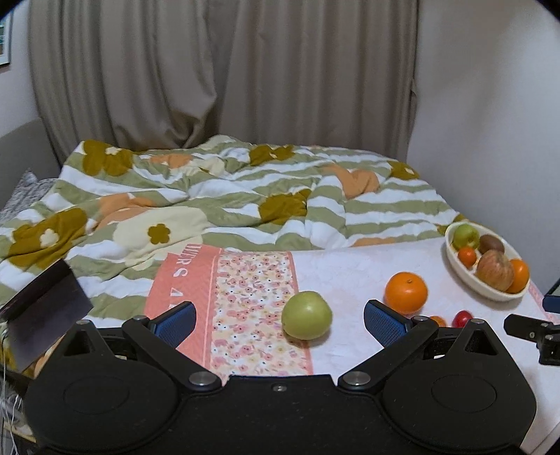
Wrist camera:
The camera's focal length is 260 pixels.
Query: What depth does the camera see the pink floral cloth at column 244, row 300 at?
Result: Approximately 32.3 cm.
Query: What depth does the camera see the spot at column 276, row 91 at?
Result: Approximately 120.9 cm.
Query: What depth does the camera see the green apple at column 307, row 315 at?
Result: Approximately 26.1 cm.
